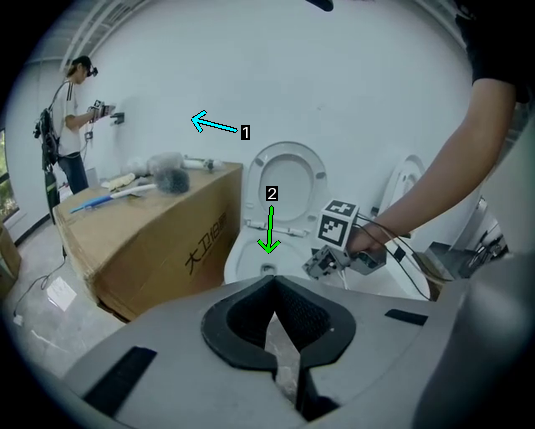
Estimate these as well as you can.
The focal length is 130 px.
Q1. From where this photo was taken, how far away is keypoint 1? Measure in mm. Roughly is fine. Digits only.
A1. 657

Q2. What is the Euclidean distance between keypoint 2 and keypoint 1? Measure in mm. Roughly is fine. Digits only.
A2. 988

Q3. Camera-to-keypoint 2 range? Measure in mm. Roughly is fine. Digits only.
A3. 682

